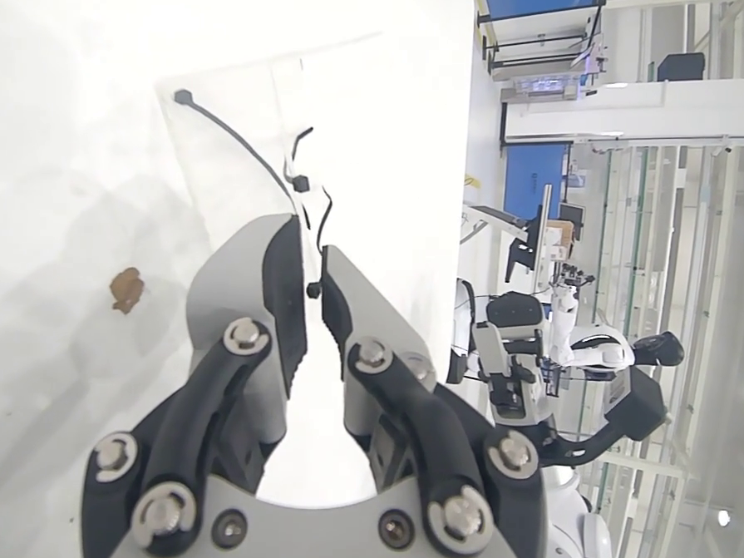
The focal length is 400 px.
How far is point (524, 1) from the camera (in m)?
3.389
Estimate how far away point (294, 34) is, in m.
0.193
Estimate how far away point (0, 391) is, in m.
0.095
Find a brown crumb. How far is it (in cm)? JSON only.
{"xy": [126, 287], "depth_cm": 12.4}
